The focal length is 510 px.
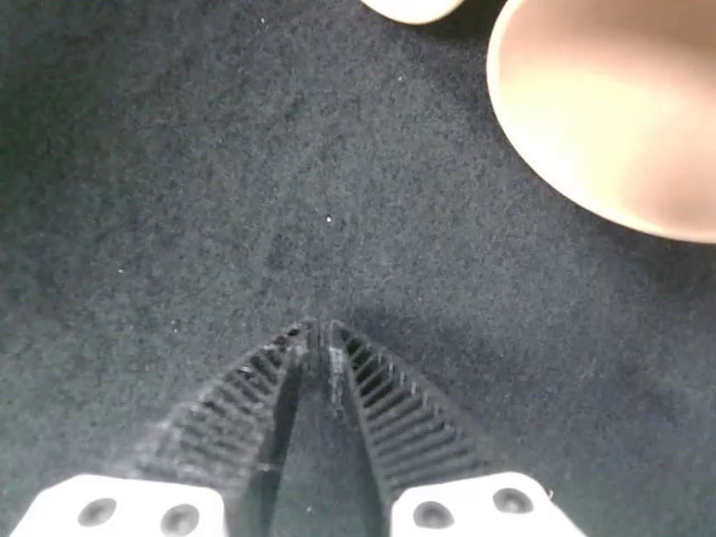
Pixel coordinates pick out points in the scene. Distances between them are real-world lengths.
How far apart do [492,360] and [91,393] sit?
107mm

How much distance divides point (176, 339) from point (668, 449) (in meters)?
0.138

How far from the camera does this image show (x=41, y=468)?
0.432 ft

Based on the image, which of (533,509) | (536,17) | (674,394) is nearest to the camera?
(533,509)

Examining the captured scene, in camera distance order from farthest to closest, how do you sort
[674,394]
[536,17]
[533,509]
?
[674,394] → [536,17] → [533,509]

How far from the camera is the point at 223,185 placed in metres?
0.141

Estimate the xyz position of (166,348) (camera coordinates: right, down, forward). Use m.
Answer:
(-0.048, 0.022, 0.132)

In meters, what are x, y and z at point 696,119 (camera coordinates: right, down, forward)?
(0.084, -0.035, 0.124)

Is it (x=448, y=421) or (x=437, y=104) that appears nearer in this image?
(x=448, y=421)

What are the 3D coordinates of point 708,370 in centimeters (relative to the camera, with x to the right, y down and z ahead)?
(10.1, 3.1, 14.4)

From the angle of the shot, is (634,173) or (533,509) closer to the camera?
(533,509)

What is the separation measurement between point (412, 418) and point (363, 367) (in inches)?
0.75

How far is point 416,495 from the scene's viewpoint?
7.5 cm

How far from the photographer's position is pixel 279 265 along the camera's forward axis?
0.141 meters

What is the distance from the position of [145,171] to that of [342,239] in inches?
2.26

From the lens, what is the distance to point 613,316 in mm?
144

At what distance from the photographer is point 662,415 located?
0.142m

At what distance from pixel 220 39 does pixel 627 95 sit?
109mm

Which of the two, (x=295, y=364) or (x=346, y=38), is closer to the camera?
(x=295, y=364)

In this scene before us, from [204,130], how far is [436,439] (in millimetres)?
103

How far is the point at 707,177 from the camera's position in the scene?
121 mm

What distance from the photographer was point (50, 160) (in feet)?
0.457

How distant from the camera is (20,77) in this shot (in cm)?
14.0
